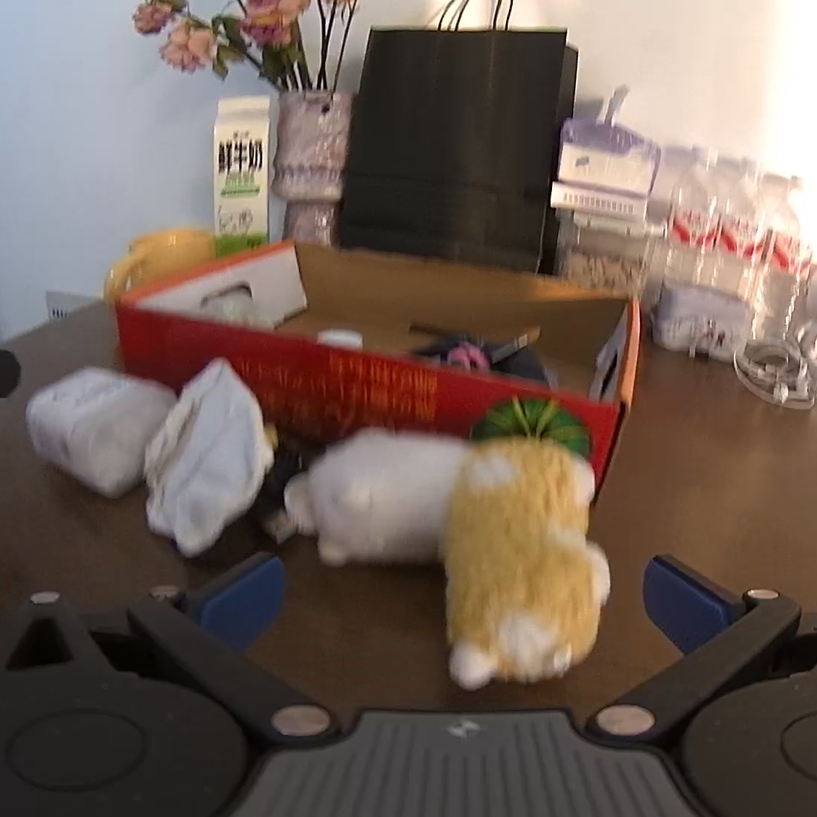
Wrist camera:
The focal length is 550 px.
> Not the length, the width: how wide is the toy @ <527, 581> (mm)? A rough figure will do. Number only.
56
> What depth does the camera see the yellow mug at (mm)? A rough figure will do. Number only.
457
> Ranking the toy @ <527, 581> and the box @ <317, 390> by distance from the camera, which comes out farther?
box
